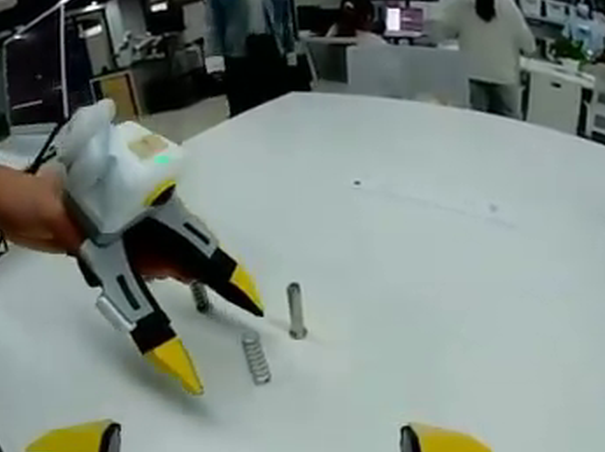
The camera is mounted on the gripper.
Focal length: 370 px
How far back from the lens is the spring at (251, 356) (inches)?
I'd say 12.2 in.
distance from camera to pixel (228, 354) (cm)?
About 31.6 cm.
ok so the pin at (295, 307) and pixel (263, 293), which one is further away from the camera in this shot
Probably pixel (263, 293).
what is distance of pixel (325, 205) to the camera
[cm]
It's about 53.7 cm away.
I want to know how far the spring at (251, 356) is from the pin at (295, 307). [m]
It comes to 0.059 m.
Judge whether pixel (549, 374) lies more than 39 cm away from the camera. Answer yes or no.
no
